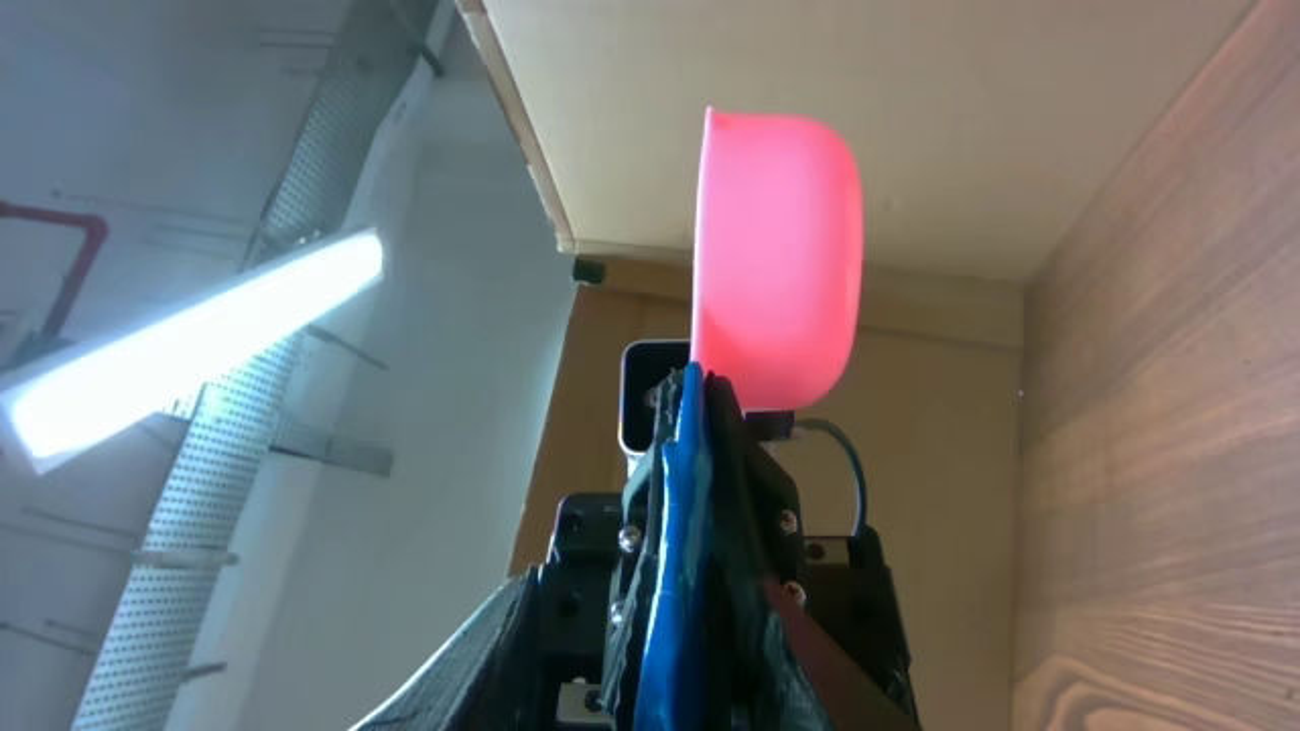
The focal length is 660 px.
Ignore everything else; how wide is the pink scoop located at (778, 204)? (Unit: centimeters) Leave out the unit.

3.8

